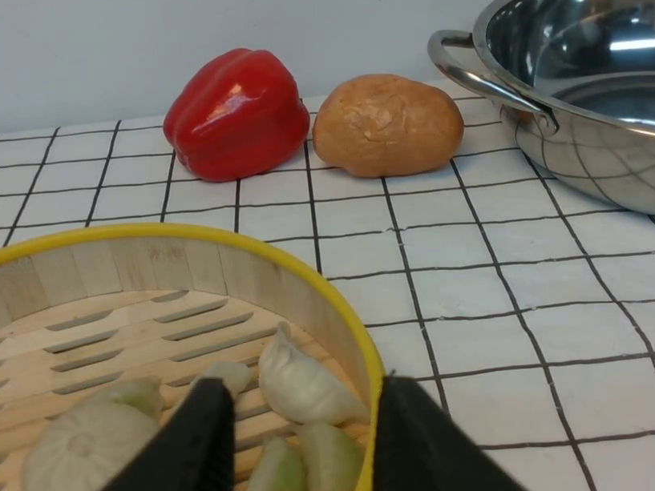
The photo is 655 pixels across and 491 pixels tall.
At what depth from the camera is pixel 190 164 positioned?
1.532ft

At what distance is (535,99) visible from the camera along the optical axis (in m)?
0.396

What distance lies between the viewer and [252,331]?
35.1 cm

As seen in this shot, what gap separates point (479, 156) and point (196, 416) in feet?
1.355

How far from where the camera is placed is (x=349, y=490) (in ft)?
0.838

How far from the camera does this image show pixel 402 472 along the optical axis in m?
0.098

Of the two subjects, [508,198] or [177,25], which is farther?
[177,25]

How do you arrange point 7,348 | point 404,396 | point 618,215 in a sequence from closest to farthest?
point 404,396, point 7,348, point 618,215

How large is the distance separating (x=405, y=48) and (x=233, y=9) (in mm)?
134

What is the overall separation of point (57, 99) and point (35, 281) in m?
0.241

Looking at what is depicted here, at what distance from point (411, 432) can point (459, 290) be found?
290mm

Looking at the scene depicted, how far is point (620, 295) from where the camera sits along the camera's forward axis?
37.2 cm

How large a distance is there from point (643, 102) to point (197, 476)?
50.1 centimetres

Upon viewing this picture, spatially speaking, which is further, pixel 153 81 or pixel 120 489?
pixel 153 81

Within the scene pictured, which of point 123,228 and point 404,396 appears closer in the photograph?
point 404,396

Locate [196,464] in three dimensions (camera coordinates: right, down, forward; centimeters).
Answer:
(-1.6, 2.6, 8.5)

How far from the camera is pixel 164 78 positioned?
0.544 metres

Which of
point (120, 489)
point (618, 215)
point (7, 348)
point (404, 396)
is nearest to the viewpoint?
point (120, 489)

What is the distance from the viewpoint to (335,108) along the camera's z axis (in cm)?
44.5

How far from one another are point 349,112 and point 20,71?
258mm

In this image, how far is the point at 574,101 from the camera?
1.670ft

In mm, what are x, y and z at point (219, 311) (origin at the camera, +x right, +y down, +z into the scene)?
(-55, 33, 364)

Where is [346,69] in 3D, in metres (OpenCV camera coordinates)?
(0.015, -0.137, 0.563)
